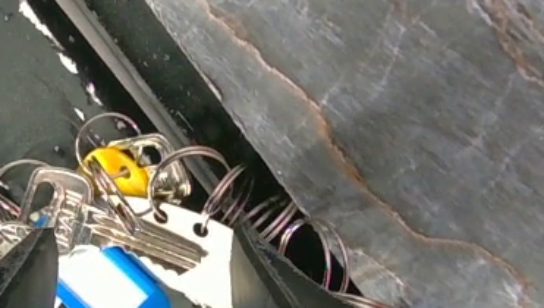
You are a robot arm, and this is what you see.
- pixel (12, 81) behind pixel (480, 103) (depth) (mm): 41
- camera-nearest of pixel (81, 71) and pixel (355, 15): pixel (355, 15)
- pixel (477, 269) depth from viewpoint (mm): 146
- depth of pixel (333, 3) (mm): 133
- camera range to pixel (305, 100) (mm): 144
- distance pixel (333, 3) to pixel (12, 81) (mm): 95
